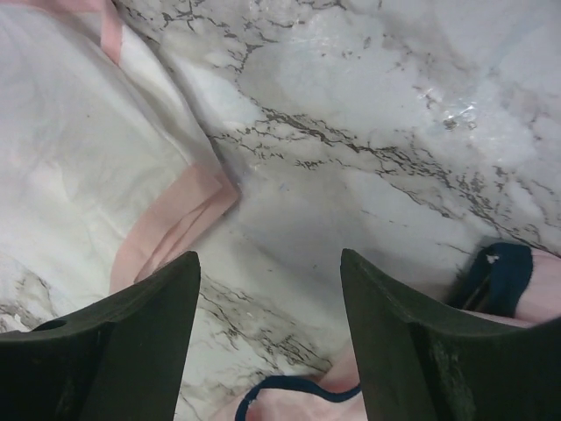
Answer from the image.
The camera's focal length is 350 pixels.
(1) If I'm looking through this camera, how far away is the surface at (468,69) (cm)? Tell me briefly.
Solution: 12.8 cm from the camera.
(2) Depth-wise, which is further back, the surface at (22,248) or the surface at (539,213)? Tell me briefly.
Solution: It's the surface at (22,248).
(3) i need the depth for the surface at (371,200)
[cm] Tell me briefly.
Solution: About 15.4 cm from the camera.
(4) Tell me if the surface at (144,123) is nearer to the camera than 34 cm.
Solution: yes
